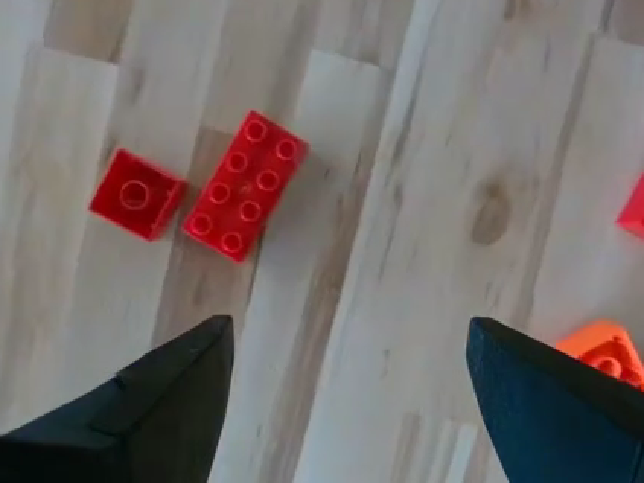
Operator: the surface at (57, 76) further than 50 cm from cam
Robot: No
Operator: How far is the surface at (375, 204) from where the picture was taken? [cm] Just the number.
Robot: 24.8
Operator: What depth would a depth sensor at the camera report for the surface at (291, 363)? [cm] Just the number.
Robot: 25.0
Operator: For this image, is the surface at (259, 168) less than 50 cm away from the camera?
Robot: Yes
